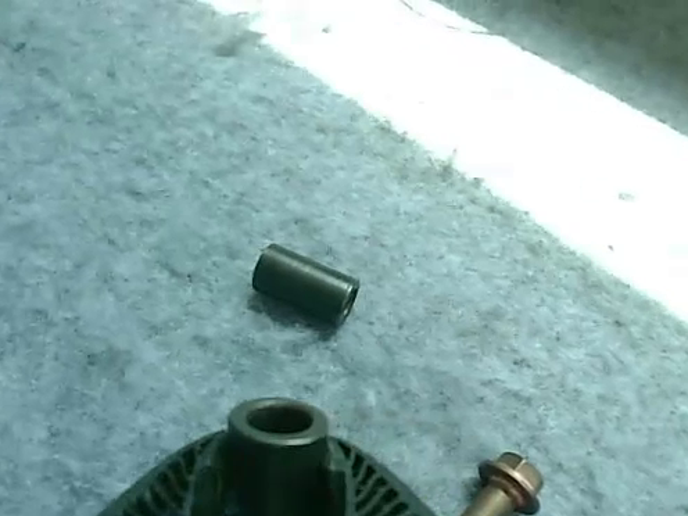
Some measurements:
1. Would the loose sleeve seen at (304, 283) go between two walls 3 centimetres apart? Yes or no?
Yes
2. closest to cam between the held sleeve seen at (275, 486) and the loose bolt seen at (495, 497)? Use a full sentence.
Looking at the held sleeve seen at (275, 486) and the loose bolt seen at (495, 497), what sits nearer the lens is the held sleeve.
3. camera to the loose sleeve seen at (304, 283) distance pls
Use a full sentence.
The loose sleeve seen at (304, 283) sits 21.4 centimetres from the camera.
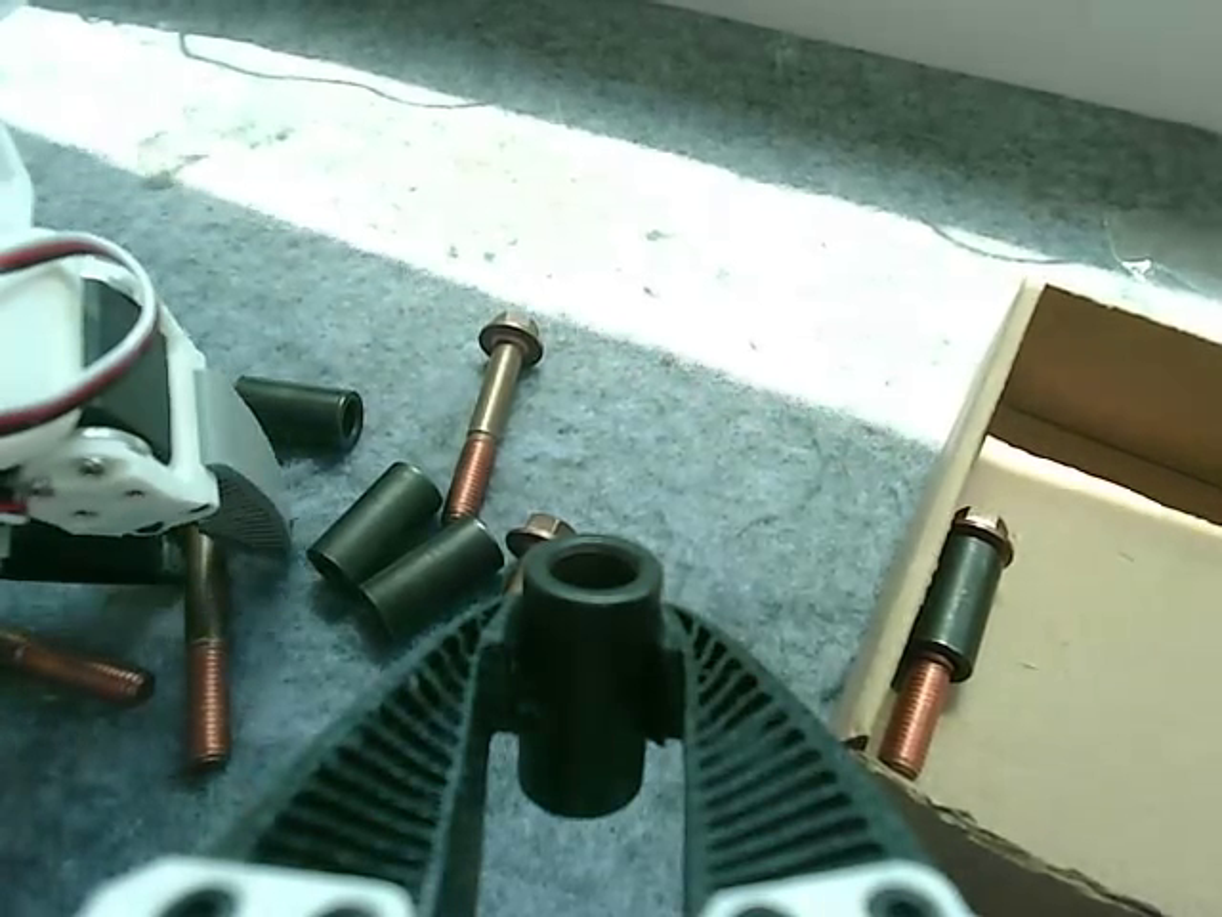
4. camera to the black sleeve seen at (589, 717) distance pls
Use a full sentence.
The black sleeve seen at (589, 717) sits 11.6 centimetres from the camera.
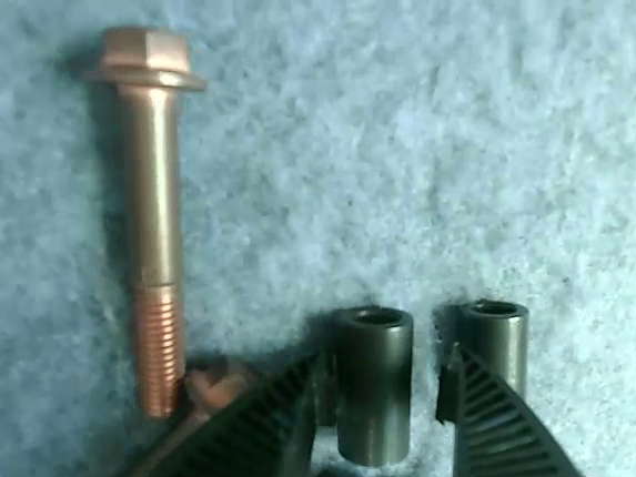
5. camera to the upright dark sleeve seen at (374, 383) distance pls
Use a full sentence.
The upright dark sleeve seen at (374, 383) sits 10.9 centimetres from the camera.
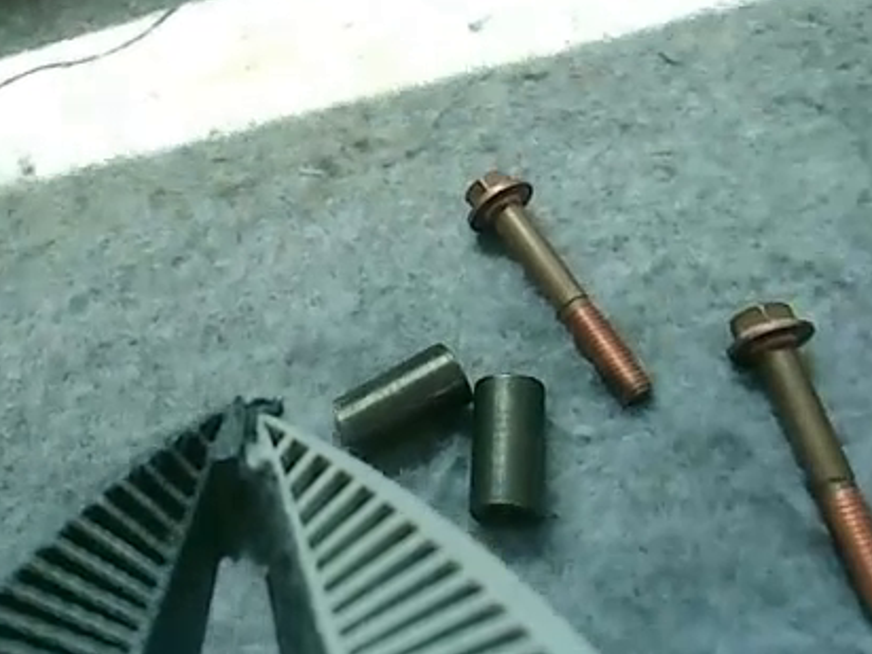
6. camera to the loose sleeves seen at (405, 396) distance pls
Use a full sentence.
The loose sleeves seen at (405, 396) sits 24.2 centimetres from the camera.
